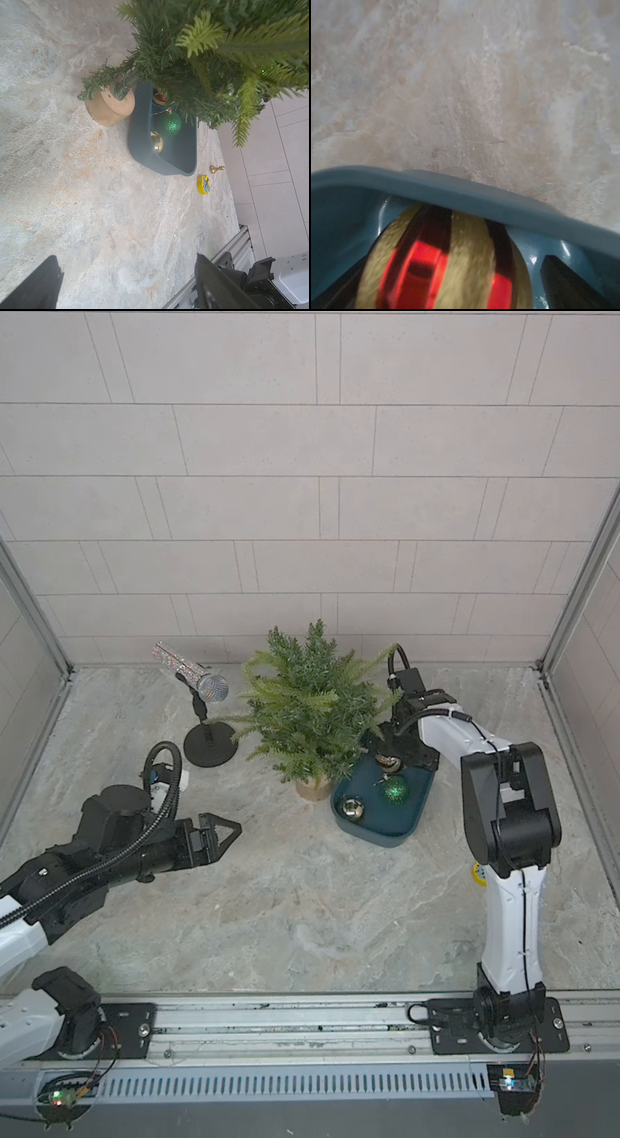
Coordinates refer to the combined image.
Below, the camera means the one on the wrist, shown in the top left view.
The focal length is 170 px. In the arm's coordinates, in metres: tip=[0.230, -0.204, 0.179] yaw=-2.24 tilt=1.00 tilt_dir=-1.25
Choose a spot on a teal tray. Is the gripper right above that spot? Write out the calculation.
Teal tray: pixel (139, 139)
Going straight down, the gripper lands at: (41, 238)
Gap right in the picture ≈ 0.138 m
Gap up in the picture ≈ 0.154 m
Picture right, in the arm's axes = (cos(yaw), sin(yaw)) = (cos(-2.24), sin(-2.24)) = (-0.620, -0.784)
Picture up, in the arm's axes = (-sin(yaw), cos(yaw)) = (0.784, -0.620)
Move = gap right * picture right + gap up * picture up = 0.138 * (-0.620, -0.784) + 0.154 * (0.784, -0.620) = (0.035, -0.204) m
Goal = tip + move = (0.230, -0.204) + (0.035, -0.204) = (0.265, -0.408) m
Distance to move = sqrt(0.035^2 + (-0.204)^2) = 0.207 m
Lined up (within 0.02 m)? 0.207 >= 0.02, so no
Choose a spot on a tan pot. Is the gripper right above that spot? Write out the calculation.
Tan pot: pixel (111, 107)
Going straight down, the gripper lands at: (41, 238)
Gap right in the picture ≈ 0.066 m
Gap up in the picture ≈ 0.182 m
Picture right, in the arm's axes = (cos(yaw), sin(yaw)) = (cos(-2.24), sin(-2.24)) = (-0.620, -0.784)
Picture up, in the arm's axes = (-sin(yaw), cos(yaw)) = (0.784, -0.620)
Move = gap right * picture right + gap up * picture up = 0.066 * (-0.620, -0.784) + 0.182 * (0.784, -0.620) = (0.102, -0.165) m
Goal = tip + move = (0.230, -0.204) + (0.102, -0.165) = (0.332, -0.369) m
Distance to move = sqrt(0.102^2 + (-0.165)^2) = 0.194 m
Lined up (within 0.02 m)? 0.194 >= 0.02, so no
